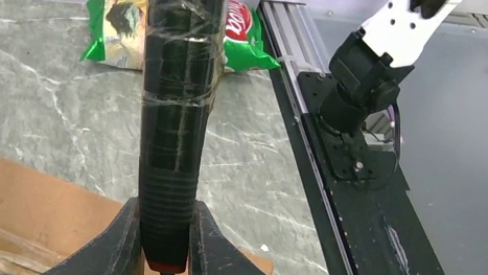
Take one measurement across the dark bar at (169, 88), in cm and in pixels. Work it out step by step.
Real span ≈ 1.8 cm
Edges: (144, 87), (214, 92)
Apparent span = √((214 - 144)² + (92 - 87)²) = 70 px
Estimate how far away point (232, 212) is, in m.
0.492
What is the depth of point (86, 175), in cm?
48.3
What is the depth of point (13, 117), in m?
0.509
